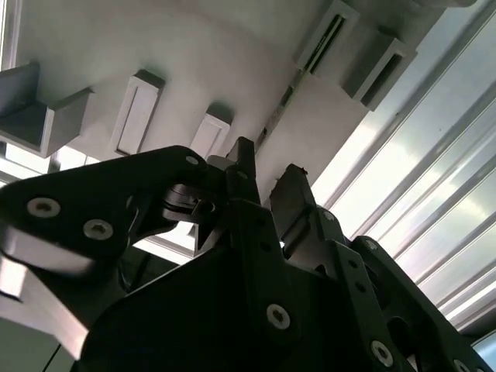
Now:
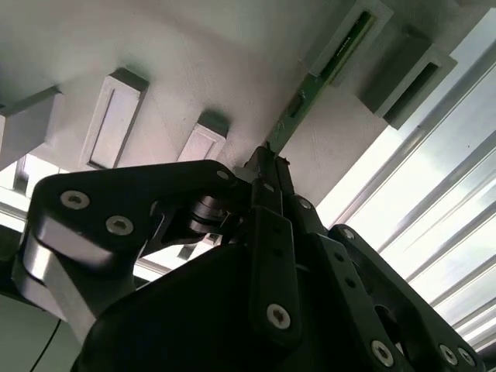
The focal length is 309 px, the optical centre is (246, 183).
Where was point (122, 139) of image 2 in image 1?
[143, 128]
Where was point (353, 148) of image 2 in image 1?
[340, 131]
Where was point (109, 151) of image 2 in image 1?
[133, 140]
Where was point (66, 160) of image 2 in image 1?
[96, 149]
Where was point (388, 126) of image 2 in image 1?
[369, 112]
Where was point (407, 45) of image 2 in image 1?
[377, 41]
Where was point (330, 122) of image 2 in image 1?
[318, 110]
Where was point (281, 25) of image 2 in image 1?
[273, 30]
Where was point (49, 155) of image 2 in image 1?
[83, 145]
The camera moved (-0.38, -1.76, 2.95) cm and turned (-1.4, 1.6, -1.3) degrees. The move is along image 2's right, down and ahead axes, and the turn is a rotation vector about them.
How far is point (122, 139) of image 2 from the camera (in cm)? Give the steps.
Same point in image 1: (143, 128)
Lens distortion: small
Without the rotation = (143, 128) rotated by (1.4, -1.6, 1.3) degrees = (134, 117)
Parallax in y = 117 − 139 = -22 px
Pixels from centre = 117 − 183 = -66 px
Depth = (focal length × move down − pixels from centre × move ahead) / parallax = (309 × (-1.76) − (-66) × 2.95) / (-22) = (-543.84 − (-194.7)) / (-22) = -349.14 / (-22) = 15.9 cm
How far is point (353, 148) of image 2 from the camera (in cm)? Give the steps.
Same point in image 1: (340, 131)
Lens distortion: small
Without the rotation = (340, 131) rotated by (1.4, -1.6, 1.3) degrees = (332, 126)
Parallax in y = 126 − 148 = -22 px
Pixels from centre = 126 − 183 = -57 px
Depth = (focal length × move down − pixels from centre × move ahead) / parallax = (309 × (-1.76) − (-57) × 2.95) / (-22) = (-543.84 − (-168.15)) / (-22) = -375.69 / (-22) = 17.1 cm
